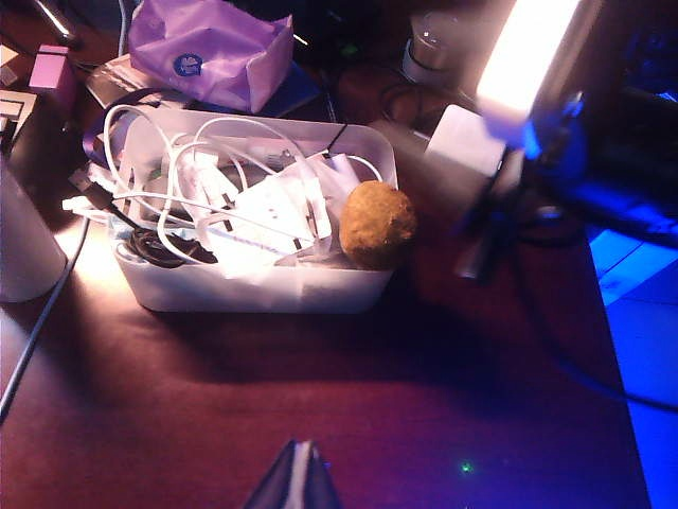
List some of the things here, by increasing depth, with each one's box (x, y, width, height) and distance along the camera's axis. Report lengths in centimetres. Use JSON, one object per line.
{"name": "black cable", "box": [126, 228, 92, 40], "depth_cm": 34.3}
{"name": "brown round ball", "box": [339, 180, 77, 90], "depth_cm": 34.8}
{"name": "white cable", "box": [0, 218, 90, 208], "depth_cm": 36.0}
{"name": "white plastic bin", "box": [109, 109, 288, 204], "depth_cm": 38.6}
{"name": "white cable", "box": [157, 142, 50, 122], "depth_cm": 39.7}
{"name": "purple plastic pouch", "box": [128, 0, 165, 112], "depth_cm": 46.3}
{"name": "pink box", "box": [30, 45, 46, 70], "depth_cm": 46.5}

